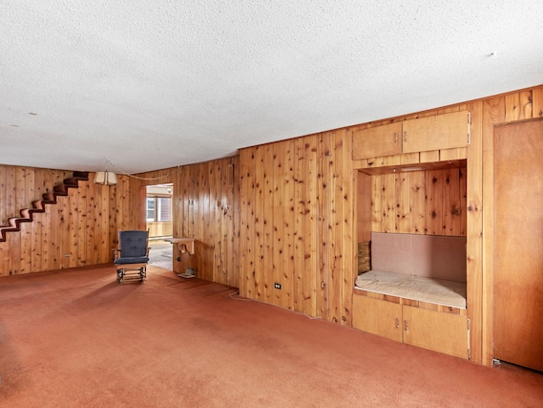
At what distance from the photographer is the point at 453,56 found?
1874 mm

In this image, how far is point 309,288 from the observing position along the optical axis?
3.77 m

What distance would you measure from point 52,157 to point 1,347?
11.9 ft

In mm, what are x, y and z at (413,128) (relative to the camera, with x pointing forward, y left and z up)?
(2957, -1436, 761)

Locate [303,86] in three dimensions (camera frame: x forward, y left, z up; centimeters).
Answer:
(229, -26, 92)

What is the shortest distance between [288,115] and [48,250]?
669 centimetres

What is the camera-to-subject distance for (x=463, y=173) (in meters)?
3.18

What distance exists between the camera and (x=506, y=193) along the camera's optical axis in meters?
2.65

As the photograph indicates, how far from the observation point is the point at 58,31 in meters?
1.53

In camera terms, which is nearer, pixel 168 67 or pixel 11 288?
pixel 168 67

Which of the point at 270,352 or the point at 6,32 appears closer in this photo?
the point at 6,32

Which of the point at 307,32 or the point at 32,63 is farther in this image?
the point at 32,63

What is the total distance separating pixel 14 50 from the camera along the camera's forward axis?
172cm

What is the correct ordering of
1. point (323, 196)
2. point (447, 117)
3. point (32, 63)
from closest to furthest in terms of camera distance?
point (32, 63) < point (447, 117) < point (323, 196)

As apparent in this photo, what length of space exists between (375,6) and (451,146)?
6.08ft

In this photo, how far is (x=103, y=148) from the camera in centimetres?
453

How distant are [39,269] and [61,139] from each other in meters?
4.19

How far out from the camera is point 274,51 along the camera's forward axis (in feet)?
5.78

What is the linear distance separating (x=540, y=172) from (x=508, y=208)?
38 cm

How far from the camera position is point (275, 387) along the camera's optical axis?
7.36 feet

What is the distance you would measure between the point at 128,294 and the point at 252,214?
2432mm

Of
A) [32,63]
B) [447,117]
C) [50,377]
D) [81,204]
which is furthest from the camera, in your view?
[81,204]

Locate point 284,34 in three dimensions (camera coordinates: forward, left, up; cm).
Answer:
(159, -7, 93)
